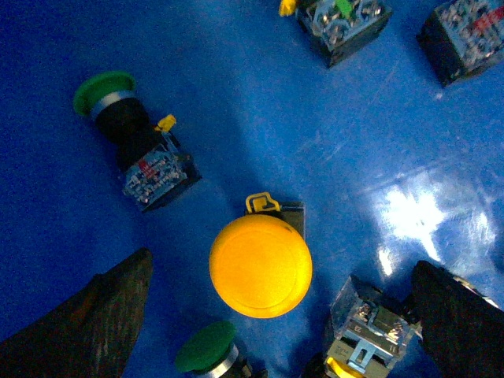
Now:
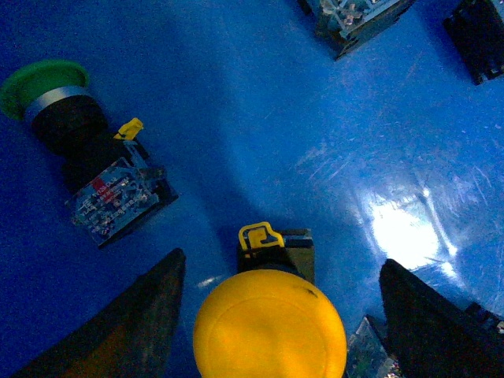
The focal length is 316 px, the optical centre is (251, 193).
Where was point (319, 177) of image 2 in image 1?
[314, 162]
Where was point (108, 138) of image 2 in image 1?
[150, 130]
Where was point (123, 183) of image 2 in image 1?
[161, 164]
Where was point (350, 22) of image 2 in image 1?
[333, 41]
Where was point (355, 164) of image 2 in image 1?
[343, 152]
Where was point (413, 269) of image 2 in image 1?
[392, 239]
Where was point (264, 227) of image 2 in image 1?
[265, 197]
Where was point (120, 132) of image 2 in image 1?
[158, 125]
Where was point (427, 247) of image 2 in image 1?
[403, 221]
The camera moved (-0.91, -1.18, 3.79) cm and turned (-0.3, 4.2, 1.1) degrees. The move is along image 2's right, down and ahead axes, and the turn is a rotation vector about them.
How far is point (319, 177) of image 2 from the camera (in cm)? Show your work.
In image 1: (314, 162)
Lens distortion: small
With the camera's turn undone = (314, 162) rotated by (0.3, -4.2, -1.1) degrees = (290, 160)
Disparity in x = 290 - 319 = -29 px
Pixels from centre = 290 - 251 = 39 px
Depth = (focal length * move right - pixels from centre * move ahead) / disparity = (316 * (-0.91) - 39 * 3.79) / (-29) = (-287.56 - 147.81) / (-29) = -435.37 / (-29) = 15.0 cm
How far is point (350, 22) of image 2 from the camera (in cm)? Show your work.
In image 1: (333, 41)
Lens distortion: small
With the camera's turn undone = (333, 41) rotated by (0.3, -4.2, -1.1) degrees = (306, 40)
Disparity in x = 306 - 350 = -44 px
Pixels from centre = 306 - 251 = 55 px
Depth = (focal length * move right - pixels from centre * move ahead) / disparity = (316 * (-0.91) - 55 * 3.79) / (-44) = (-287.56 - 208.45) / (-44) = -496.01 / (-44) = 11.3 cm
